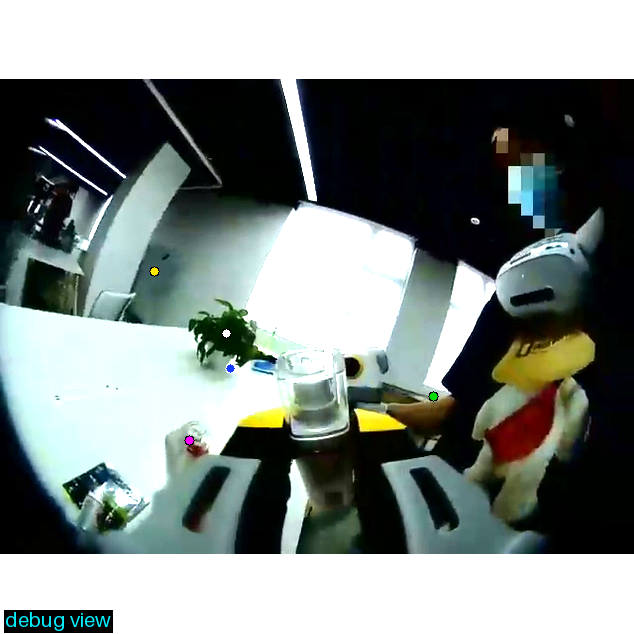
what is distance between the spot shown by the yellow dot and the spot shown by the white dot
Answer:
9.6 ft.
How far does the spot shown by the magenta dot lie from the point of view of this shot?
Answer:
0.8 ft.
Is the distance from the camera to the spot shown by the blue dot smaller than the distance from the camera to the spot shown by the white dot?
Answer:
Nope.
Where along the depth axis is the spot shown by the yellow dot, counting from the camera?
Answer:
8.4 ft.
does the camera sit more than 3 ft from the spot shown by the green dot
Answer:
Yep.
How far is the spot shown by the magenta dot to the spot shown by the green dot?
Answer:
9.1 ft.
